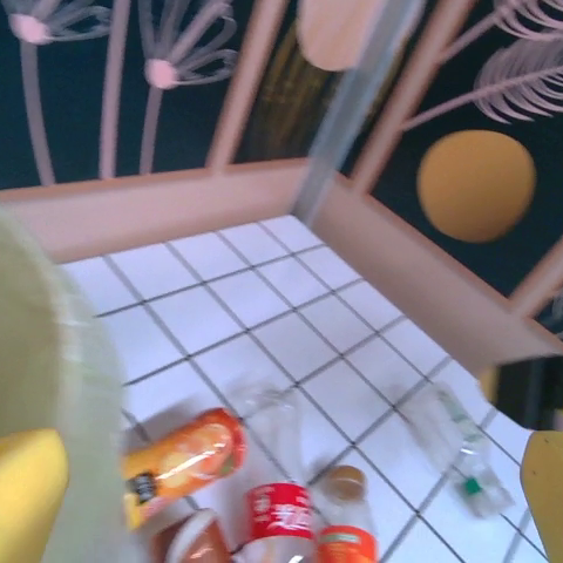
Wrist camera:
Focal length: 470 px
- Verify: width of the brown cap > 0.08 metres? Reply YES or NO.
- NO
